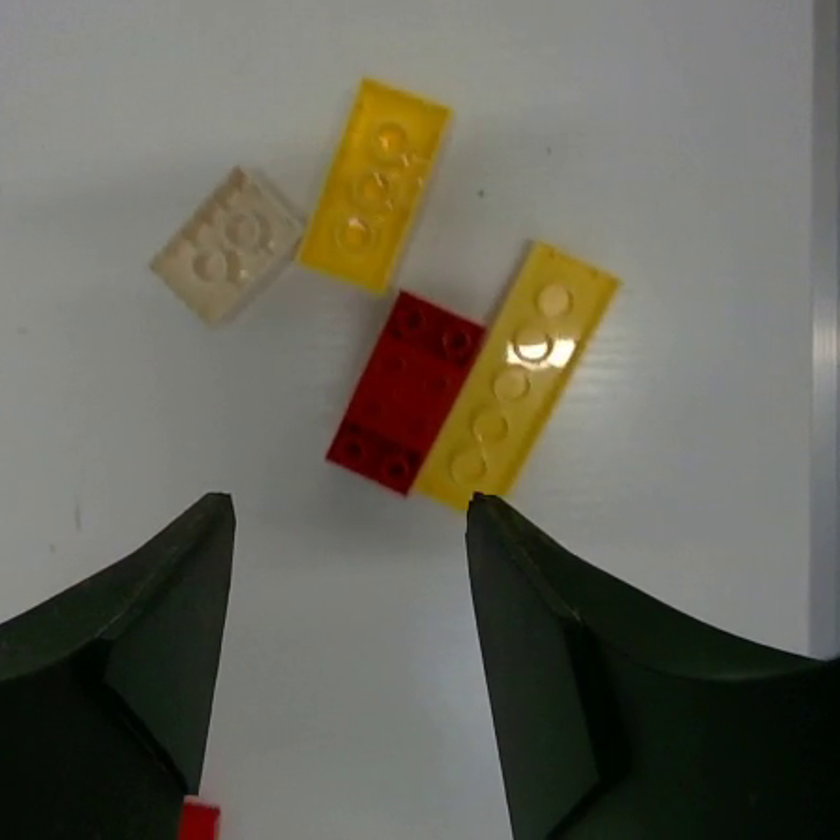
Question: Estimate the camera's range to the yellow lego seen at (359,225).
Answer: 24.1 centimeters or so.

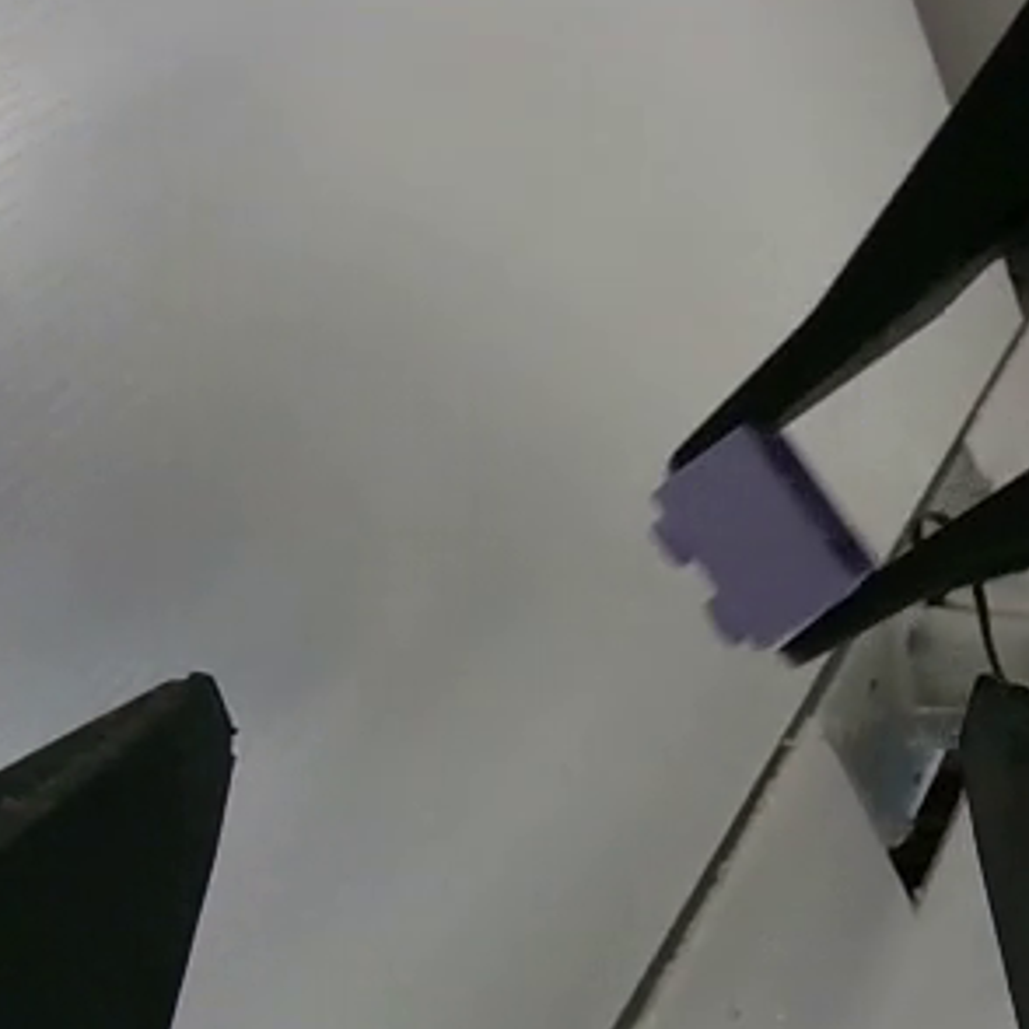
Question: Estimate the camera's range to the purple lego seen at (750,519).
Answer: 22.3 centimeters or so.

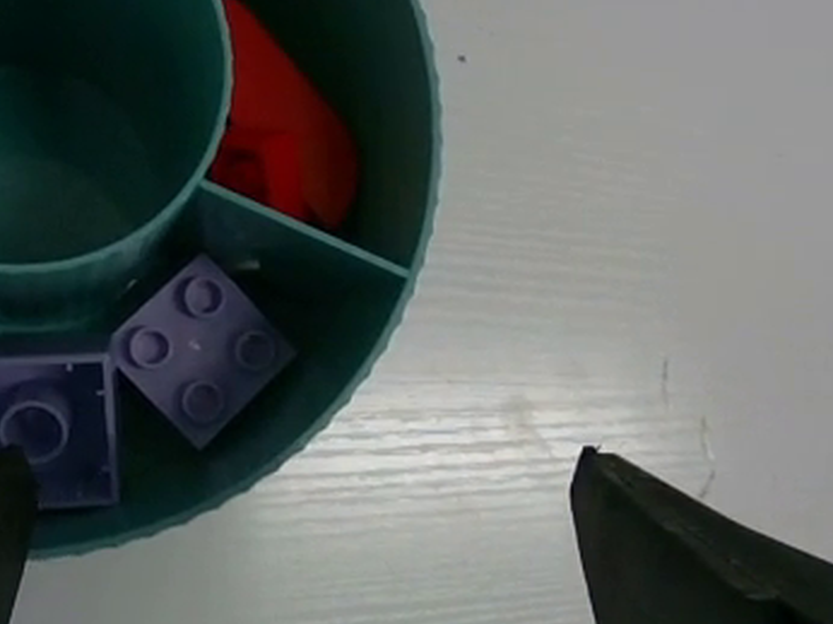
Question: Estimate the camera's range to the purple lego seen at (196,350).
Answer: 20.8 centimeters or so.

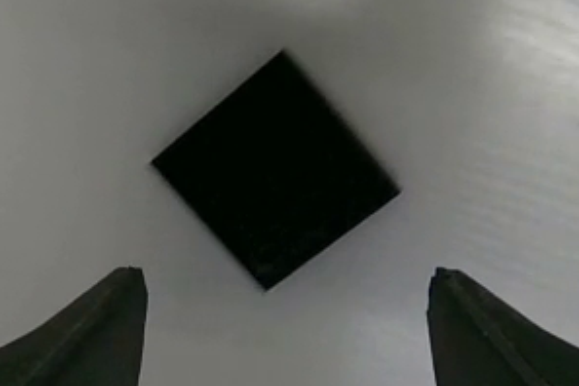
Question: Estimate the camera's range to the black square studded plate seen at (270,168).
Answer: 20.3 centimeters or so.

